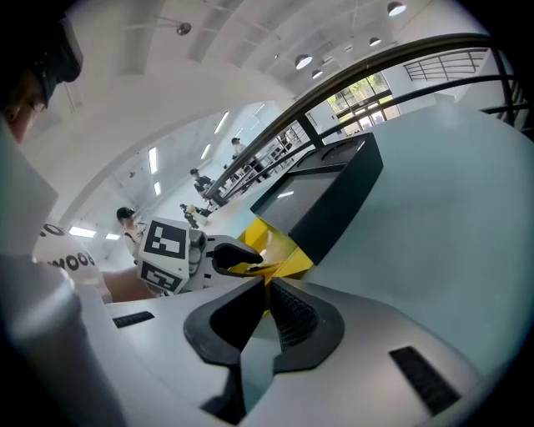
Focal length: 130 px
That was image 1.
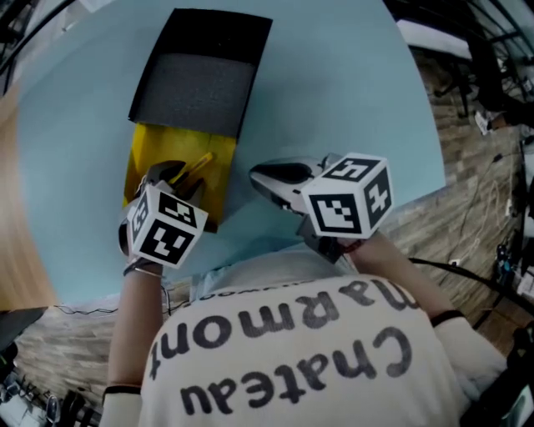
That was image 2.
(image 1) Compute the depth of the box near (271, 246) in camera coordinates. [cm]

The camera sees the box near (271, 246) at a depth of 26.9cm.

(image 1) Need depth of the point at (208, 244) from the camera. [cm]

The range from the camera to the point at (208, 244) is 20.5cm.

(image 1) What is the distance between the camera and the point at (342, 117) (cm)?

The range from the camera to the point at (342, 117) is 451.7cm.

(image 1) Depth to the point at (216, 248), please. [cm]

From the lens, the point at (216, 248) is about 20.6cm away.

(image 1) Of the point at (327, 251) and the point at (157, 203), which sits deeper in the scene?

Looking at the point at (327, 251) and the point at (157, 203), the one further back is the point at (157, 203).

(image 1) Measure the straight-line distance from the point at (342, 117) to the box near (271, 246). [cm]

The actual distance between the point at (342, 117) and the box near (271, 246) is close to 713.3cm.

